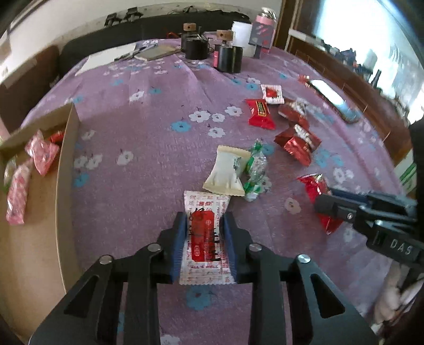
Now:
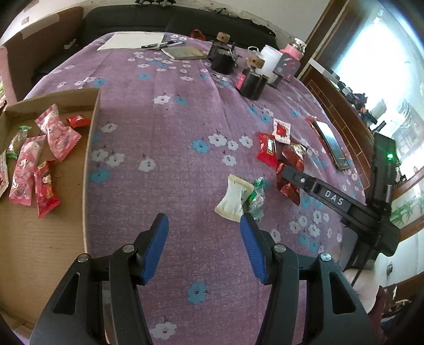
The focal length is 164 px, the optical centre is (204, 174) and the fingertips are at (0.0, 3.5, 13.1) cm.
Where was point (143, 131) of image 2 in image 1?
[119, 128]
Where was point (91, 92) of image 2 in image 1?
[66, 108]
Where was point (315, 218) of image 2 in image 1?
[337, 177]
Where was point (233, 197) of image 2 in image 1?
[224, 167]
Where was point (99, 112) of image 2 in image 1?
[79, 124]
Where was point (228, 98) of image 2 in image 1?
[206, 77]
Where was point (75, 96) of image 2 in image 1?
[53, 116]
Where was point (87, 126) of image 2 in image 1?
[63, 137]
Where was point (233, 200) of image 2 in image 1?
[224, 171]
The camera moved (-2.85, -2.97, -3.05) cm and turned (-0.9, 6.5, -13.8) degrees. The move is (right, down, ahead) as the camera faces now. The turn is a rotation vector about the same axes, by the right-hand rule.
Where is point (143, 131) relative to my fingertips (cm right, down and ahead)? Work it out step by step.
Same point in image 1: (119, 128)
Lens distortion: too large to triangulate
Estimated depth ≈ 19.4 cm
Right of the camera ≈ -7.8 cm
Down from the camera ≈ -5.4 cm
Offset = (right, down, depth) - fingertips = (-7.8, -5.4, 19.4) - (0.0, 3.5, 13.1) = (-7.8, -8.9, 6.3) cm
Between the fingers? no
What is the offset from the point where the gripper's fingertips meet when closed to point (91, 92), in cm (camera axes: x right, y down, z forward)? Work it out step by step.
Same point in image 1: (66, 108)
Lens distortion: too large to triangulate
Estimated depth ≈ 16.3 cm
Right of the camera ≈ -15.3 cm
Down from the camera ≈ -11.1 cm
Offset = (right, down, depth) - fingertips = (-15.3, -11.1, 16.3) - (0.0, 3.5, 13.1) = (-15.3, -14.6, 3.2) cm
Between the fingers? no
